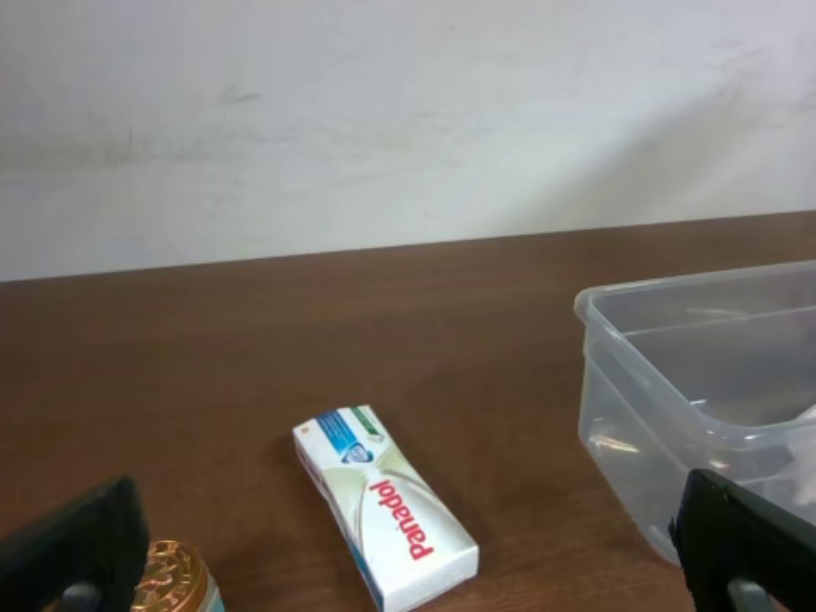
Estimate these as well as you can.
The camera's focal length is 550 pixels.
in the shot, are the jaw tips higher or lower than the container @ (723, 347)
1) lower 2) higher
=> 1
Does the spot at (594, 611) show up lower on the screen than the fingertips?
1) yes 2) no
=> 1
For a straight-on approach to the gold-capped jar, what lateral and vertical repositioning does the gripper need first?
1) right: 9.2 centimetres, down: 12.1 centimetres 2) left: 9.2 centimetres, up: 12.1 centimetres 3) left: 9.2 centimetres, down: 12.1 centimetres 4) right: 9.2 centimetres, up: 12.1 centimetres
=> 3
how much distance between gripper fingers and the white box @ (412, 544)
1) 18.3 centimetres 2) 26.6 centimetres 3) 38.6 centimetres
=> 1
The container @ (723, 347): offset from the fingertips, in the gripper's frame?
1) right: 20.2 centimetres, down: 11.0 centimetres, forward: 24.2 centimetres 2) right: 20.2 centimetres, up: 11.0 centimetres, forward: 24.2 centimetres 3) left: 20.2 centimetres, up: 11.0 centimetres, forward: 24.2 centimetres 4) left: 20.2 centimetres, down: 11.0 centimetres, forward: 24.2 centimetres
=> 1
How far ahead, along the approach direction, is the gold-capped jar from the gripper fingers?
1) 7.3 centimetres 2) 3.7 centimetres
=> 1
